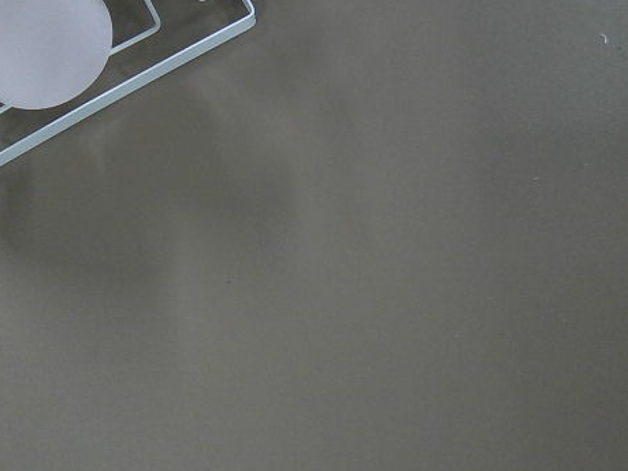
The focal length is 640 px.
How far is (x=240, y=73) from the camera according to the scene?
0.41 meters

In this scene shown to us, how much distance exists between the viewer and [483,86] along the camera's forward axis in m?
0.41

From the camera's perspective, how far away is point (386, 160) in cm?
40.1

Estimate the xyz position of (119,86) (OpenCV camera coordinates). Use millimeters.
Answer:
(-123, -94, 397)

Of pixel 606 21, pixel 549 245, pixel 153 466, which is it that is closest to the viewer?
pixel 153 466

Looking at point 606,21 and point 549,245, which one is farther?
point 606,21

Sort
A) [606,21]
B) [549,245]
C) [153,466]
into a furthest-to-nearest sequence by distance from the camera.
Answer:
[606,21] > [549,245] > [153,466]

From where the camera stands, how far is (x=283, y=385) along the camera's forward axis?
1.235ft

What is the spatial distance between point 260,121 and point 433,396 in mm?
198

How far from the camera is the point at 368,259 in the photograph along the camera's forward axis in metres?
0.39

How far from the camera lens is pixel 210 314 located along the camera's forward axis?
38.3 cm

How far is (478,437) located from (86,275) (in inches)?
9.89

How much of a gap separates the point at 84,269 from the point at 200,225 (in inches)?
2.99

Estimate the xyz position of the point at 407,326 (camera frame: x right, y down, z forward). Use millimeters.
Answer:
(55, 54, 383)

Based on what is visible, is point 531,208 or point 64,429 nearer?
point 64,429

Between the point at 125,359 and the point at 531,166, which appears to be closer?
the point at 125,359

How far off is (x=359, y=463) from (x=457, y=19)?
0.934 ft

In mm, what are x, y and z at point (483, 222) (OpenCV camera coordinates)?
(104, -8, 395)

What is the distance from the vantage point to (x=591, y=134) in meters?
0.41

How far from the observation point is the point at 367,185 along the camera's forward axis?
0.40 meters

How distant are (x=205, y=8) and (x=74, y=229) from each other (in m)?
0.17

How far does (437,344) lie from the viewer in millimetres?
382

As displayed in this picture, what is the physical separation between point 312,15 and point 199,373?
0.24 meters
